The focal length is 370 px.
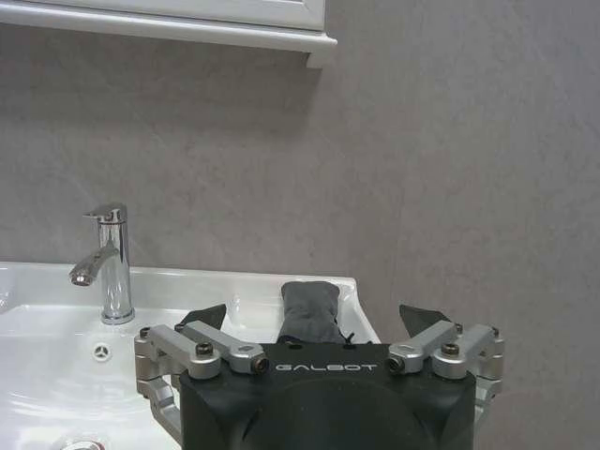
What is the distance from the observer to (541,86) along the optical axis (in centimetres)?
62.7

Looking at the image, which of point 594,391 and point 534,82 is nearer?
point 534,82

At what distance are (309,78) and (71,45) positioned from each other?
37.9 cm

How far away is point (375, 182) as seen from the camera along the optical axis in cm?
65.0

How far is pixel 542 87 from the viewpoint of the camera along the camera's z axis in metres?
0.627

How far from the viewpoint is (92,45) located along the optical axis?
57.0cm

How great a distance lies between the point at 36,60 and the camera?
1.865ft

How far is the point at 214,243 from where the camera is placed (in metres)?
0.649

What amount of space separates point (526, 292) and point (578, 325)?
144 millimetres

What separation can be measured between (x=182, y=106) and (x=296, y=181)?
226 millimetres

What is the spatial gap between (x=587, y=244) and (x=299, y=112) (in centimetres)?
60.9

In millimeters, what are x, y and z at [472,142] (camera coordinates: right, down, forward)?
(318, -153, 644)

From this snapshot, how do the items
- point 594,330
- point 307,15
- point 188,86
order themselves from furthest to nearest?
point 594,330, point 188,86, point 307,15

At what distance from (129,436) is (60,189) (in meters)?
0.407

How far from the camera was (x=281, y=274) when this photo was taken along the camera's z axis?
671 millimetres

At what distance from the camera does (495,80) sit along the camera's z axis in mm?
620

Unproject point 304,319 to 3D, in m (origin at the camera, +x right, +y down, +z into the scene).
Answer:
(0.015, 0.135, 0.536)

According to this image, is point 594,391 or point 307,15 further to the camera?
point 594,391

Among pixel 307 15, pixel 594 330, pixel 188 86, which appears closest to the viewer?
pixel 307 15

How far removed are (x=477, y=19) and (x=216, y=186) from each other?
0.517 m

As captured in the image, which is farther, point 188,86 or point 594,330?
point 594,330

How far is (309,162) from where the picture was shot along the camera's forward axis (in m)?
0.633

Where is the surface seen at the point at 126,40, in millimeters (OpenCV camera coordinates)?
(-265, -296, 571)
